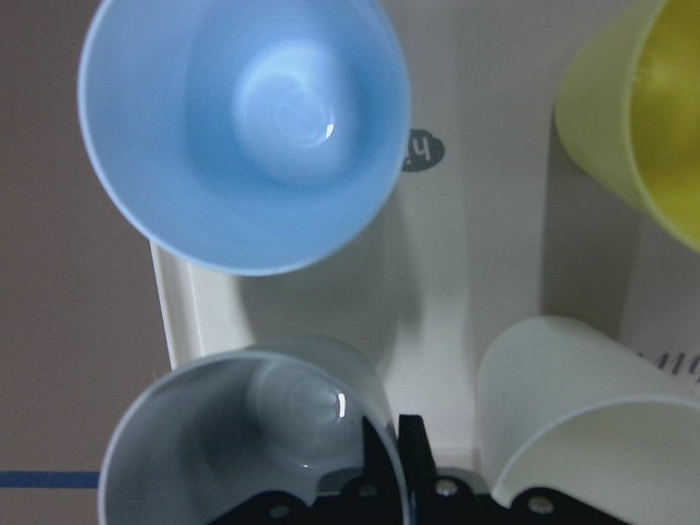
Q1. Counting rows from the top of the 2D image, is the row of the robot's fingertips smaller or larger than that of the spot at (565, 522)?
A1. smaller

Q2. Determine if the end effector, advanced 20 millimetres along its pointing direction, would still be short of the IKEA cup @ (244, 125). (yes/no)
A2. yes

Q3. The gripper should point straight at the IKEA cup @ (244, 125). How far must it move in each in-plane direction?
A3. 55 millimetres to the left, then 108 millimetres up

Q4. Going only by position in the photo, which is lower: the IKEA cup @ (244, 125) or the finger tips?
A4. the finger tips

